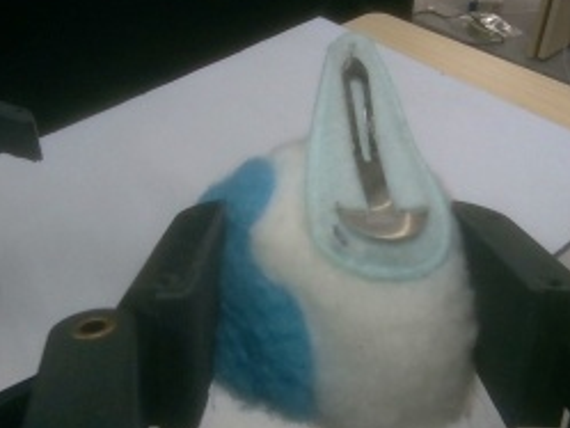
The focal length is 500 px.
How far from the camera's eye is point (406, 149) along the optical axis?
87mm

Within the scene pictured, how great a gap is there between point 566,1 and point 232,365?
2001 millimetres

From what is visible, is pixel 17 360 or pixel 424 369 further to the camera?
pixel 17 360

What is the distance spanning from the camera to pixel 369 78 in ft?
0.309

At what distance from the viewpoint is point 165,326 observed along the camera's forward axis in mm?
64

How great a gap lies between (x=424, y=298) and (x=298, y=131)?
400 millimetres

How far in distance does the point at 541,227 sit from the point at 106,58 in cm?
69.0

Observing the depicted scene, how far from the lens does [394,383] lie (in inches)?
2.87

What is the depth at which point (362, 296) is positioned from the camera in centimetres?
7.1

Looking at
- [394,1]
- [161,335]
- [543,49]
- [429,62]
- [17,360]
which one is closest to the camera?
[161,335]

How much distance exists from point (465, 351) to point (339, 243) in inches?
1.13

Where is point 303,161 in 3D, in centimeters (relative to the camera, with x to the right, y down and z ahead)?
(0.3, -0.9, 8.4)

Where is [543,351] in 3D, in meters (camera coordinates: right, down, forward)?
(0.036, 0.019, 0.069)

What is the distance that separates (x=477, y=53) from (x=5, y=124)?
50.8 cm

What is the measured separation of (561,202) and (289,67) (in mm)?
310

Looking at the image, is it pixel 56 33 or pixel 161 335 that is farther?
pixel 56 33

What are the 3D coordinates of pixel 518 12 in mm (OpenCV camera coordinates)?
(978, -843, 2040)

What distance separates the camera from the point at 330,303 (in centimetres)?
7.0

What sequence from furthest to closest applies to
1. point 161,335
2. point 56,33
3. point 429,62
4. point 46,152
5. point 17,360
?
1. point 56,33
2. point 429,62
3. point 46,152
4. point 17,360
5. point 161,335

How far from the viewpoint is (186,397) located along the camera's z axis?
70 millimetres

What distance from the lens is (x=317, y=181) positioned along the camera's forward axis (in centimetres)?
7.8

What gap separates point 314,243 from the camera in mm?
72

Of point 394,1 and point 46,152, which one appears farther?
point 394,1
